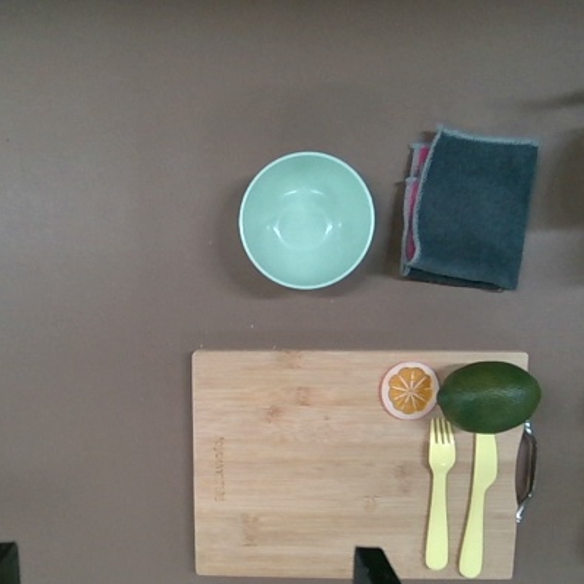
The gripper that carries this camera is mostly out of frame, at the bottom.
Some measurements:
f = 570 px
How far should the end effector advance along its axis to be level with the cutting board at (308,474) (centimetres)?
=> 40
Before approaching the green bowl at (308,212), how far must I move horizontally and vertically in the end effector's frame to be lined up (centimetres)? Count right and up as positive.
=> 9, 15
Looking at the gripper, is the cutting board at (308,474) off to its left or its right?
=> right
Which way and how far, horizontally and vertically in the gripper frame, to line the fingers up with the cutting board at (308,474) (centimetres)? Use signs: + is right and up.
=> 9, -11
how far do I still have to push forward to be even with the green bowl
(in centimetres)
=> 39
